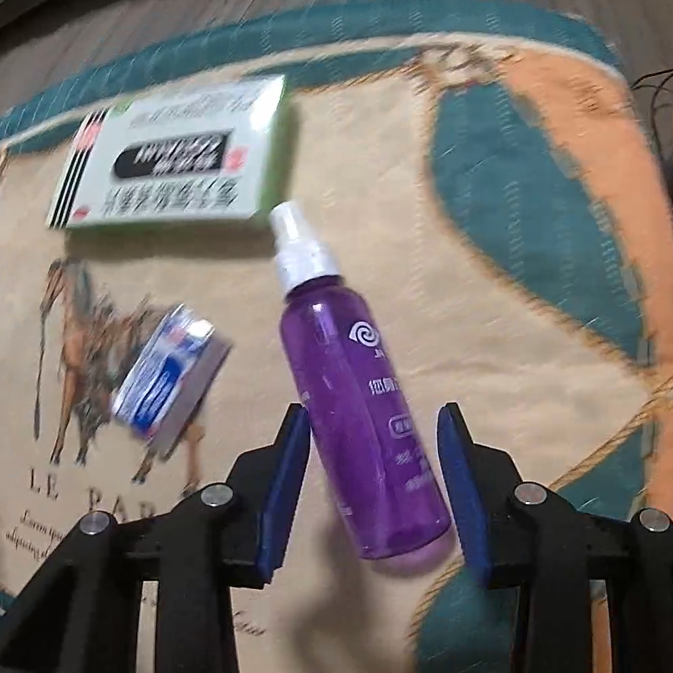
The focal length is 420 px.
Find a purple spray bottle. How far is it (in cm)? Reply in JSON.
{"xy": [366, 415], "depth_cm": 10.6}
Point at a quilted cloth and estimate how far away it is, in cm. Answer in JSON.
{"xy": [515, 306], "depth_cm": 14.3}
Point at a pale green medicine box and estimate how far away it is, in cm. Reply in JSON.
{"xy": [175, 163], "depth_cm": 15.8}
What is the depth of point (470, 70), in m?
0.16
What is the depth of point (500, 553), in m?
0.06
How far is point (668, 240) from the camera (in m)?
0.14
